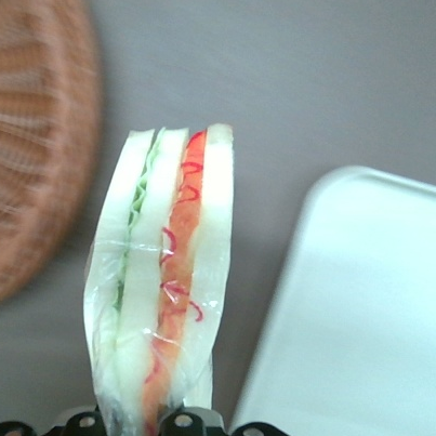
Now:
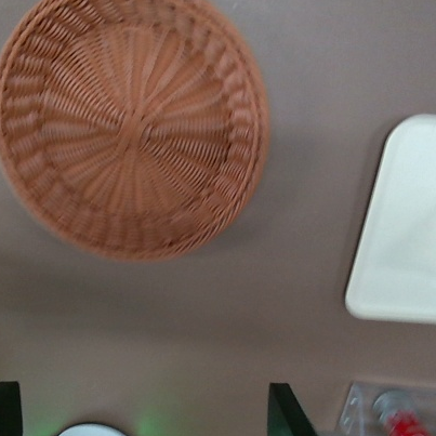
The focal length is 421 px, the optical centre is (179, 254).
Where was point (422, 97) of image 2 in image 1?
[374, 145]
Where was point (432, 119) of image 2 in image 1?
[386, 182]
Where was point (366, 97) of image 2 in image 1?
[287, 126]
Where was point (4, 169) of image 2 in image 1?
out of view
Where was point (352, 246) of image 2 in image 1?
[246, 368]
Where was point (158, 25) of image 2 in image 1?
out of view
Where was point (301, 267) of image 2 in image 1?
hidden
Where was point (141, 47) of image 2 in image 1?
out of view
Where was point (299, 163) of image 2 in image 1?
hidden
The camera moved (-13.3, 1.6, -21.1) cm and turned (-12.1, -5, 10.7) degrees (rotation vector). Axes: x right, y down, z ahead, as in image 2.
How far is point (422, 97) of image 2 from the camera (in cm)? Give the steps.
Same point in image 1: (374, 145)
Lens distortion: small
Without the rotation = (374, 145) rotated by (12.1, 5, -10.7) degrees = (405, -9)
Disparity in y = -9 − 97 = -106 px
Pixels from centre = -9 − 254 = -263 px
Depth = (focal length × move down − pixels from centre × move ahead) ÷ disparity = (421 × 1.6 − (-263) × (-21.1)) ÷ (-106) = (673.6 − 5549.3) ÷ (-106) = -4875.7 ÷ (-106) = 46.0 cm
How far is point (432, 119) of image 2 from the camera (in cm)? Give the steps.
Same point in image 1: (386, 182)
Lens distortion: small
Without the rotation = (386, 182) rotated by (12.1, 5, -10.7) degrees = (423, 33)
Disparity in y = 33 − 119 = -86 px
Pixels from centre = 33 − 254 = -221 px
Depth = (focal length × move down − pixels from centre × move ahead) ÷ disparity = (421 × 1.6 − (-221) × (-21.1)) ÷ (-86) = (673.6 − 4663.1) ÷ (-86) = -3989.5 ÷ (-86) = 46.4 cm
